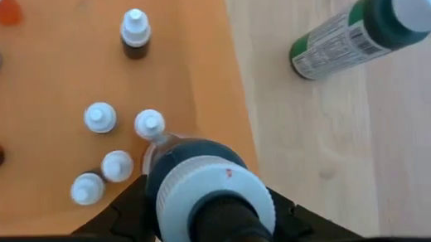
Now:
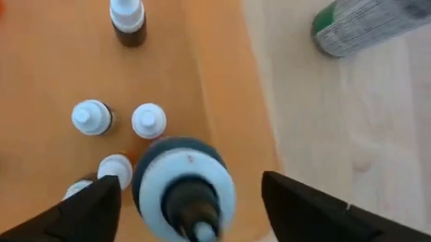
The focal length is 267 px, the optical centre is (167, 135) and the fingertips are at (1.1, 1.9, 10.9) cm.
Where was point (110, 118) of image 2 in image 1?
[116, 119]
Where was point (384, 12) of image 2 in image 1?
[344, 47]
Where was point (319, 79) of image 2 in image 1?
[294, 97]
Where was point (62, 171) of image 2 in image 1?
[67, 163]
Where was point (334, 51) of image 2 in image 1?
[306, 74]
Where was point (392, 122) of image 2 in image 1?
[353, 137]
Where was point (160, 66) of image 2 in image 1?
[159, 77]
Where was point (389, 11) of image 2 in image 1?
[347, 46]
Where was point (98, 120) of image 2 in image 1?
[107, 121]
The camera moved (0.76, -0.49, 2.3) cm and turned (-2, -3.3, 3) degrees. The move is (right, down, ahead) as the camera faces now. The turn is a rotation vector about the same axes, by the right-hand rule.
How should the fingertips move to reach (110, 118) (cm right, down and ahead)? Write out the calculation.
In image 1: (116, 119)
Lens distortion: small
Without the rotation = (116, 119) rotated by (2, 3.3, -3) degrees = (131, 112)
Parallax in x = 131 - 110 = 21 px
Pixels from centre = 131 - 167 = -36 px
Depth = (focal length * move right - pixels from centre * move ahead) / parallax = (267 * 0.76 - (-36) * 2.3) / 21 = (202.92 - (-82.8)) / 21 = 285.72 / 21 = 13.6 cm
Right of the camera = (x - centre x) * depth / focal length = (110 - 167) * 13.6 / 267 = -2.9 cm
Down from the camera = (y - centre y) * depth / focal length = (118 - 135) * 13.6 / 267 = -0.9 cm
From the fingertips = (right, down, depth) - fingertips = (-2.9, -0.9, 13.6) - (1.1, 1.9, 10.9) = (-4.0, -2.8, 2.7) cm
Between the fingers? no
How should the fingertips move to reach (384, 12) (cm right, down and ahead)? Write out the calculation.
In image 1: (344, 47)
Lens distortion: small
Without the rotation = (344, 47) rotated by (2, 3.3, -3) degrees = (364, 23)
Parallax in x = 364 - 384 = -20 px
Pixels from centre = 364 - 167 = 197 px
Depth = (focal length * move right - pixels from centre * move ahead) / parallax = (267 * 0.76 - 197 * 2.3) / (-20) = (202.92 - 453.1) / (-20) = -250.18 / (-20) = 12.5 cm
Right of the camera = (x - centre x) * depth / focal length = (384 - 167) * 12.5 / 267 = 10.2 cm
Down from the camera = (y - centre y) * depth / focal length = (12 - 135) * 12.5 / 267 = -5.8 cm
From the fingertips = (right, down, depth) - fingertips = (10.2, -5.8, 12.5) - (1.1, 1.9, 10.9) = (9.1, -7.7, 1.6) cm
Between the fingers? no
